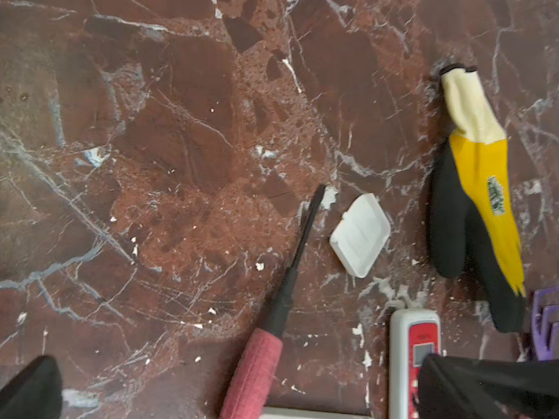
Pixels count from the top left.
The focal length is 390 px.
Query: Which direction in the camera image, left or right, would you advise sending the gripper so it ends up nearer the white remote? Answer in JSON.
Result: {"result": "right"}
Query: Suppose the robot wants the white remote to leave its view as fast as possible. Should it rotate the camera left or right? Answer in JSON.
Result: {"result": "left"}
